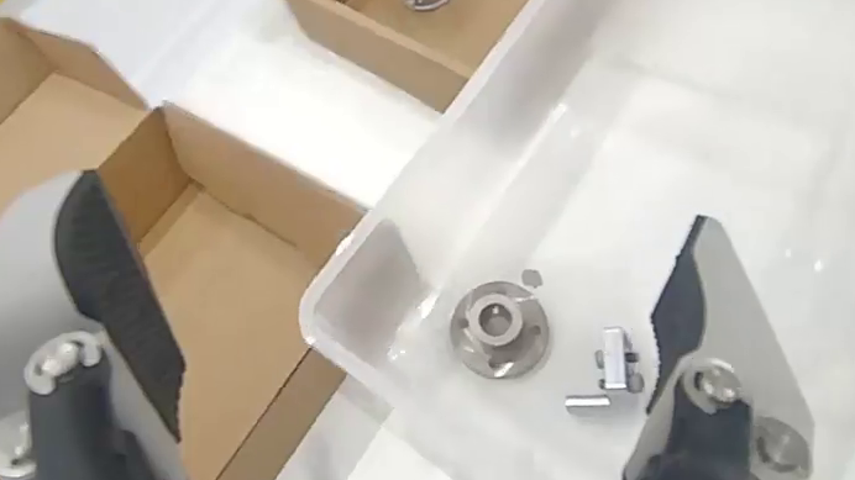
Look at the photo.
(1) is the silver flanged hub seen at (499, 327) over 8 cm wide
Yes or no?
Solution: No
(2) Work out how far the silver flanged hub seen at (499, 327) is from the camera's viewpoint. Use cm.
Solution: 34 cm
